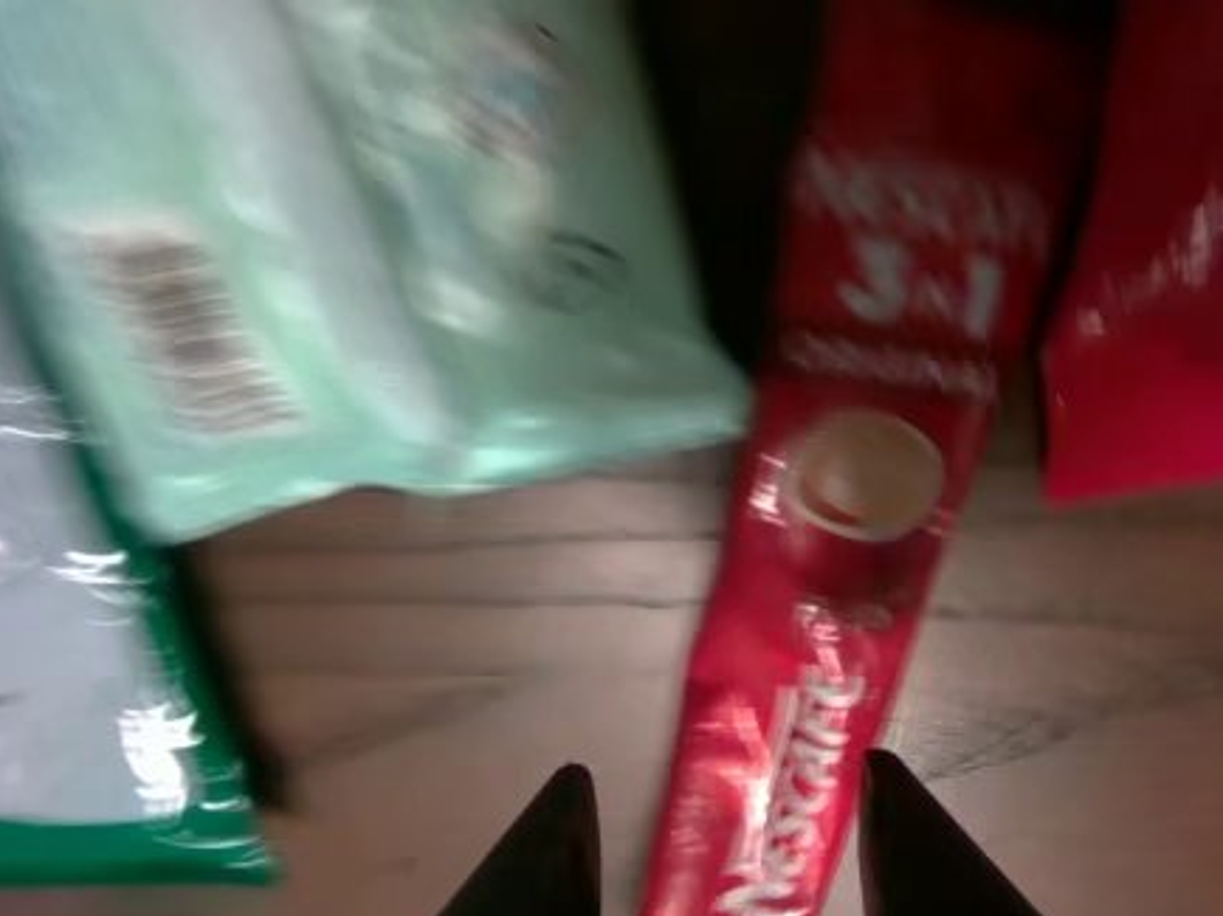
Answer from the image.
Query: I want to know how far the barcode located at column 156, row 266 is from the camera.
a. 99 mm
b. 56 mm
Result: a. 99 mm
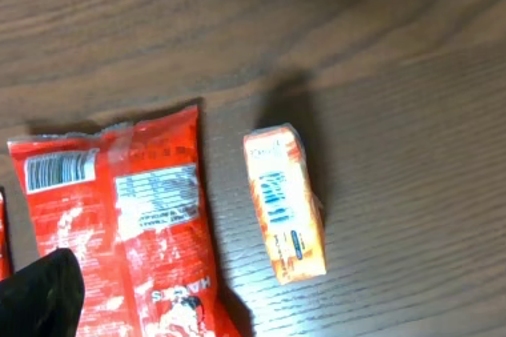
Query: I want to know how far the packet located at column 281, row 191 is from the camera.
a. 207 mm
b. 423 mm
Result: a. 207 mm
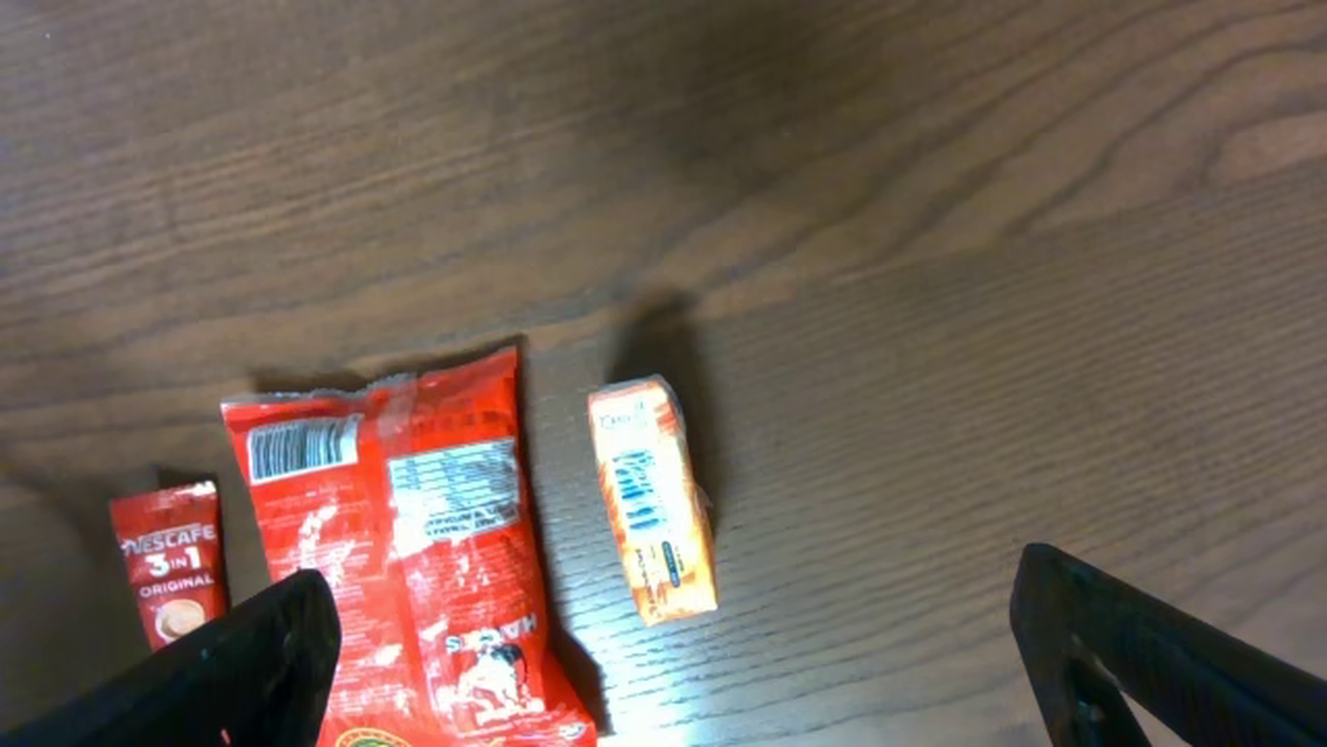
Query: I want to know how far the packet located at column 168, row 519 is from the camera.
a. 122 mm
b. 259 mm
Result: b. 259 mm
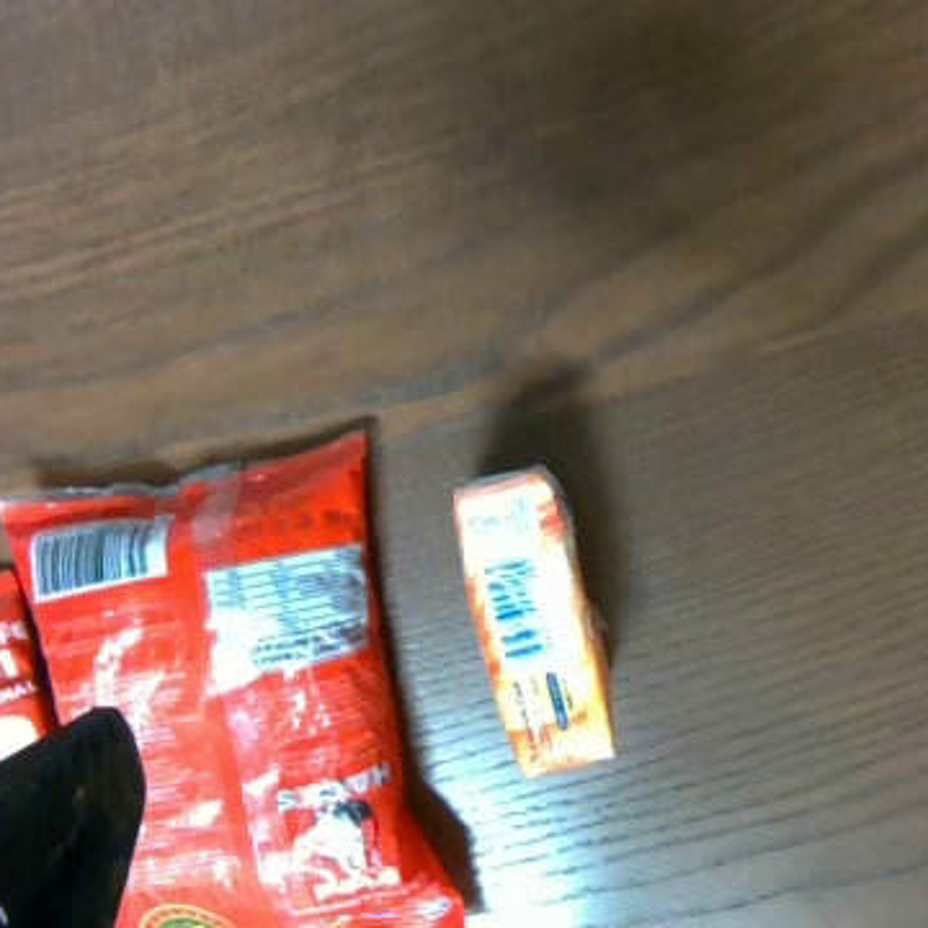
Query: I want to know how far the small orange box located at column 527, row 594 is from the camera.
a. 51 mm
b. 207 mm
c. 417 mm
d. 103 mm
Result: b. 207 mm
